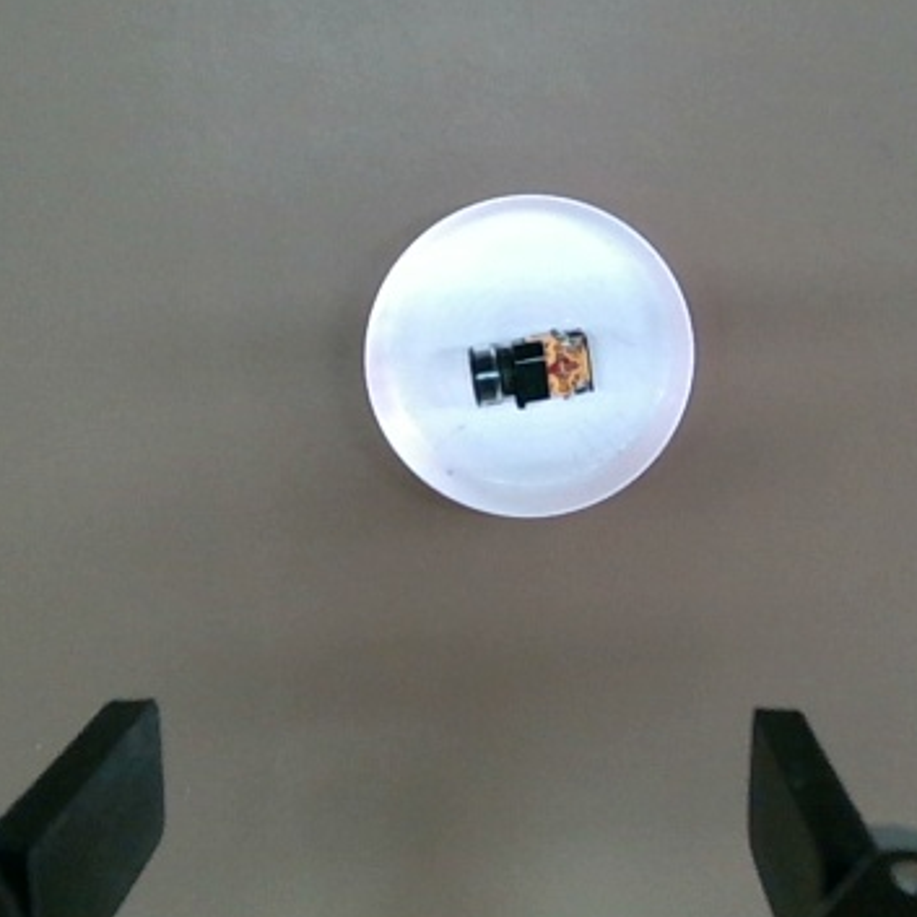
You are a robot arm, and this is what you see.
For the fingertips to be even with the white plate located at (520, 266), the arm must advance 0.41m.
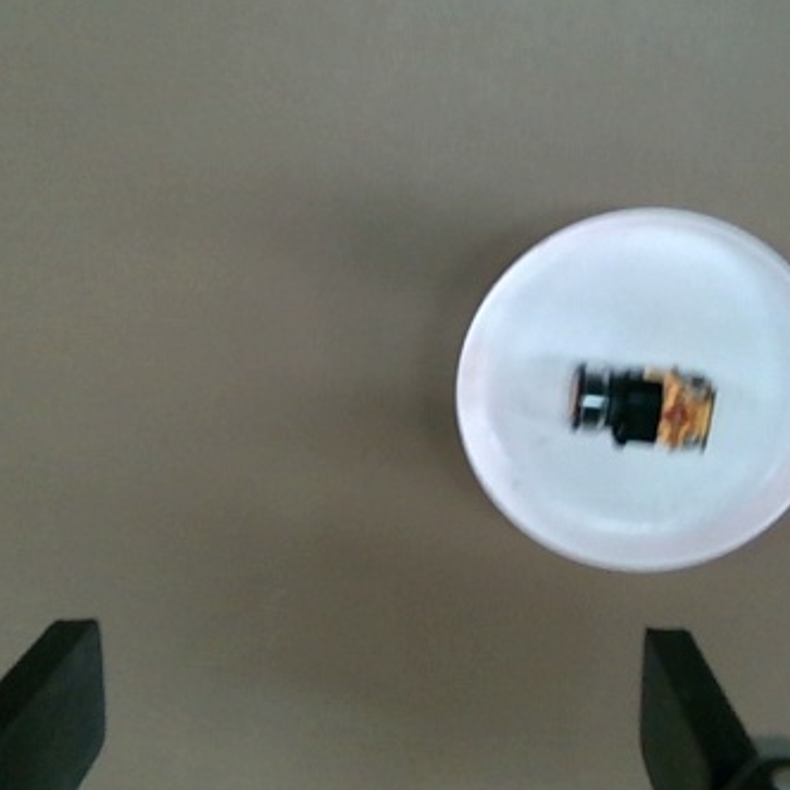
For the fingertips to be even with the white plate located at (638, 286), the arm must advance 0.30m.
